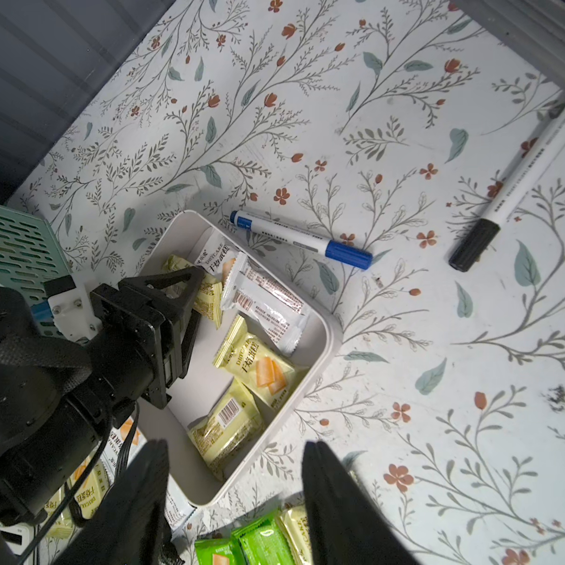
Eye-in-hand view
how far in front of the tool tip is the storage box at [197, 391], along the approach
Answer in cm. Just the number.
18.5

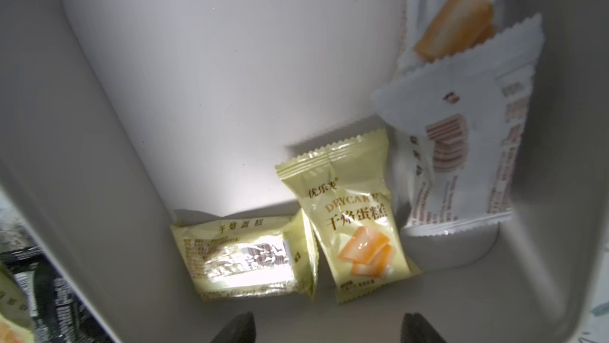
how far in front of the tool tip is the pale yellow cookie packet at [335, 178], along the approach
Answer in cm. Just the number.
4.3

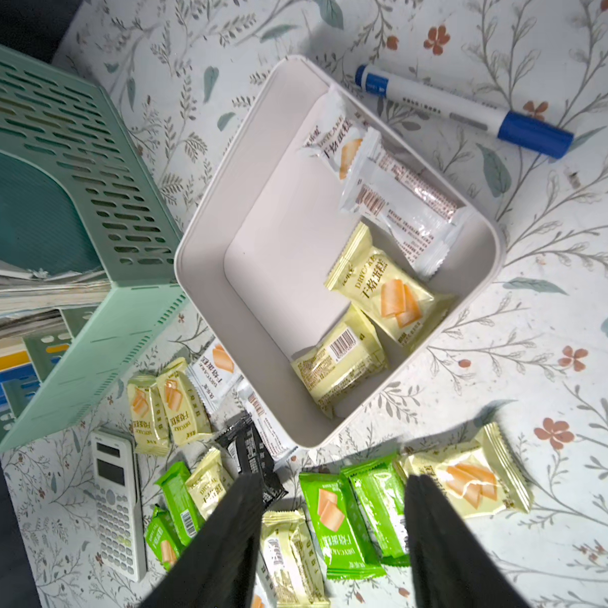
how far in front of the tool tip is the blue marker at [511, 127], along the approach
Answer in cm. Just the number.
15.8

